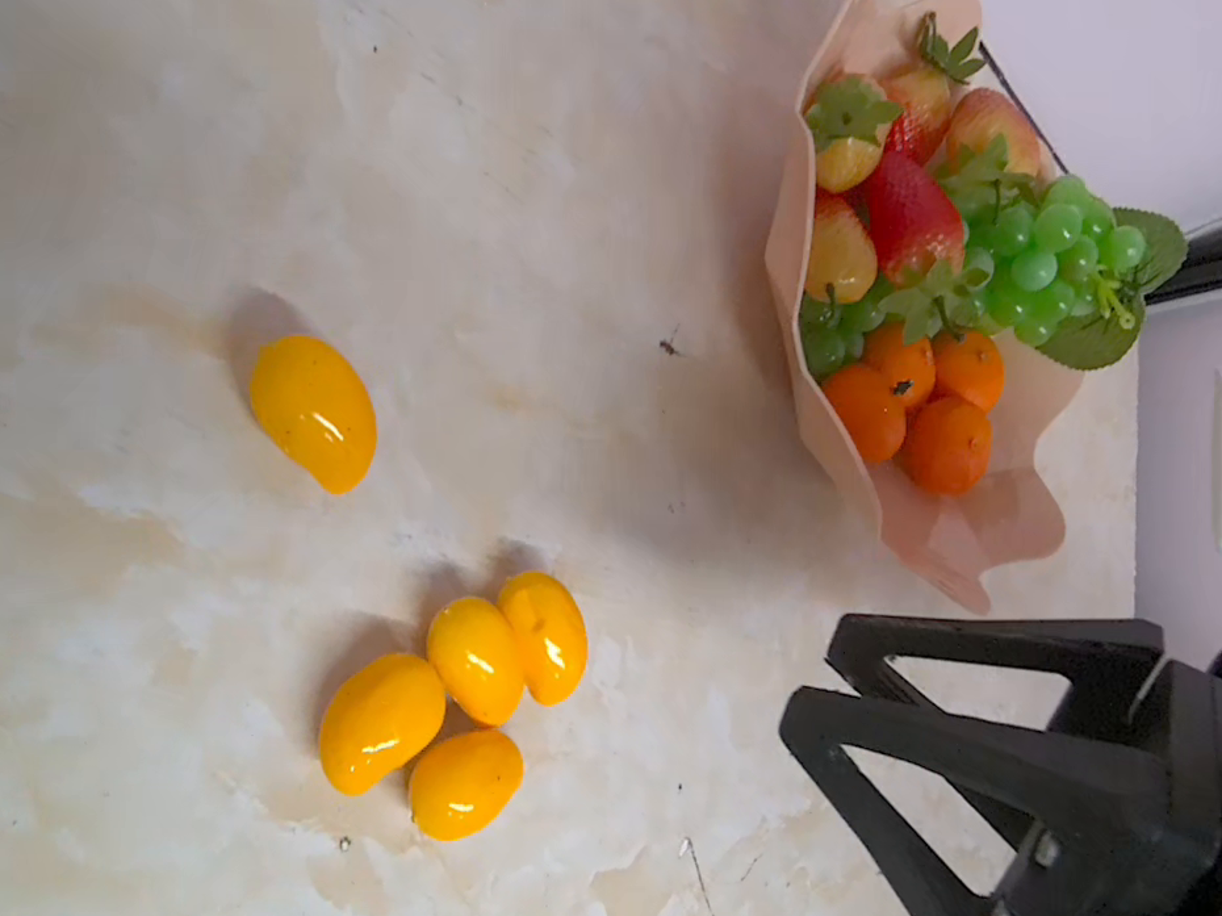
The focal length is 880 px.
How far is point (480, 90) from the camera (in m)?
0.284
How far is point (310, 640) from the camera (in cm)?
23.8
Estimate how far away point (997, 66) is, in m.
0.633
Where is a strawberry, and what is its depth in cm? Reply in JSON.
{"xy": [925, 78], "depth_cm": 37.4}
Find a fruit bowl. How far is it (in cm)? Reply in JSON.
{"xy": [951, 538], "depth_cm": 41.2}
